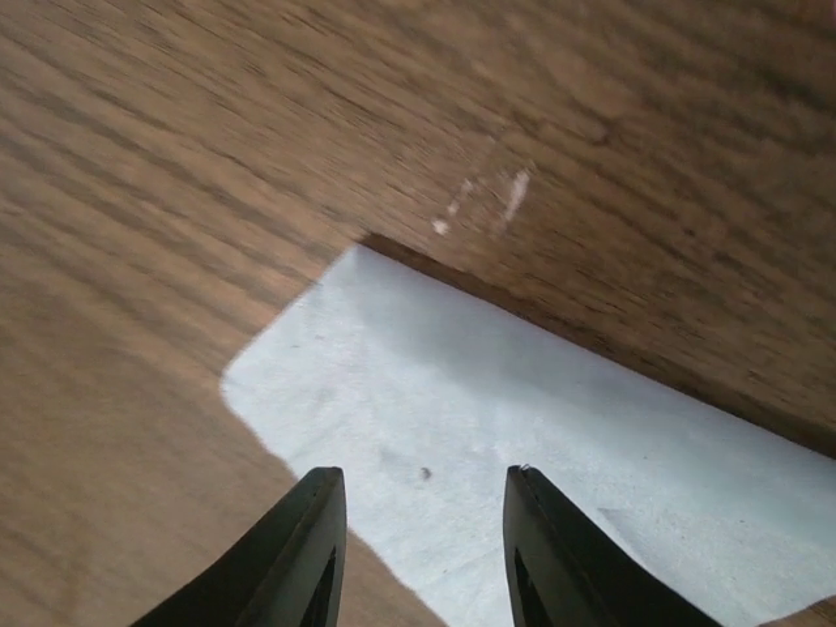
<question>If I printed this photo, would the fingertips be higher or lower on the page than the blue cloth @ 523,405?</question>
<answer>lower</answer>
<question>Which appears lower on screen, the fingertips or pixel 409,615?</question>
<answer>pixel 409,615</answer>
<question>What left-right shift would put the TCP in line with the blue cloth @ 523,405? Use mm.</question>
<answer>right 24</answer>
